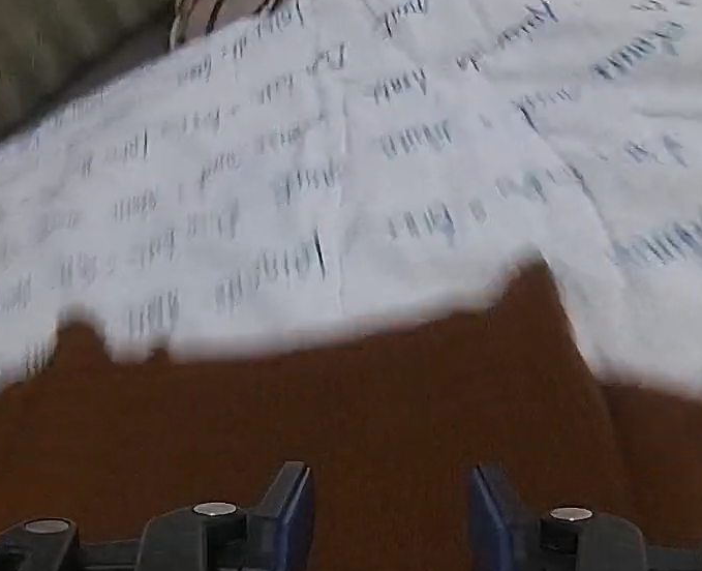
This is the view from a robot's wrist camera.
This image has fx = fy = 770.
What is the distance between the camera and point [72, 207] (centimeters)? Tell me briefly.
53.0 cm.

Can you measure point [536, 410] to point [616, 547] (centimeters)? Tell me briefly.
Close to 13.4 cm.

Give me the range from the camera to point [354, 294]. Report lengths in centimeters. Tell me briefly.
It's about 31.5 cm away.

